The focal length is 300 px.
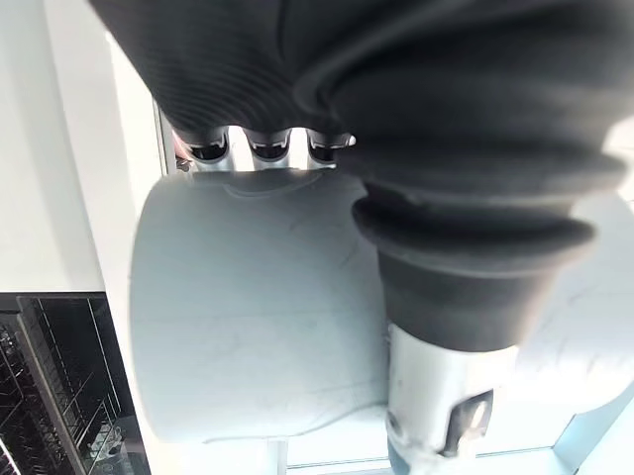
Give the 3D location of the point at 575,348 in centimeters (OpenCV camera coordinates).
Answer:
(7.2, 3.0, 8.7)

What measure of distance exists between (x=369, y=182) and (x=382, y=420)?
0.065 metres

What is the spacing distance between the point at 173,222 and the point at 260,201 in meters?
0.025

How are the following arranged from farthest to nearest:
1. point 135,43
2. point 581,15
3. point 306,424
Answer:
1. point 306,424
2. point 135,43
3. point 581,15

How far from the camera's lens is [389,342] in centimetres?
7.7

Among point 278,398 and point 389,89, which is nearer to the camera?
point 389,89

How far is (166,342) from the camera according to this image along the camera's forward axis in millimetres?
78

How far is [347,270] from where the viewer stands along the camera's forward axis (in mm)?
80

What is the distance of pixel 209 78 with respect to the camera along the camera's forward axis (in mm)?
68

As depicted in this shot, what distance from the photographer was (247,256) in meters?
0.083

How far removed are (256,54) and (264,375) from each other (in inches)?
2.90

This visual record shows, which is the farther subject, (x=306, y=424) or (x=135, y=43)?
(x=306, y=424)

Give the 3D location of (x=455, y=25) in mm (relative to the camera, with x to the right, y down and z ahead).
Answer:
(18, -32, 43)

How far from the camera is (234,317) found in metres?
0.079

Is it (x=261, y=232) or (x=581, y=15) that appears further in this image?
(x=261, y=232)

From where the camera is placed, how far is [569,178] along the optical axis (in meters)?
0.050

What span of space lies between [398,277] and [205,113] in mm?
67

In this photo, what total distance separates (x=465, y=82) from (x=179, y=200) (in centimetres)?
8.0

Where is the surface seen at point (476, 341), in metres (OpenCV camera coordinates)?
(0.030, 0.019, 0.060)

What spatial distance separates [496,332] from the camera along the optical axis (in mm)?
60

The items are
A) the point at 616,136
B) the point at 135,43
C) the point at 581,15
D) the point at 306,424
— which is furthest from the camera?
the point at 616,136

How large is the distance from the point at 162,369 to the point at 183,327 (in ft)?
0.038

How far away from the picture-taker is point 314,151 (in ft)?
0.413
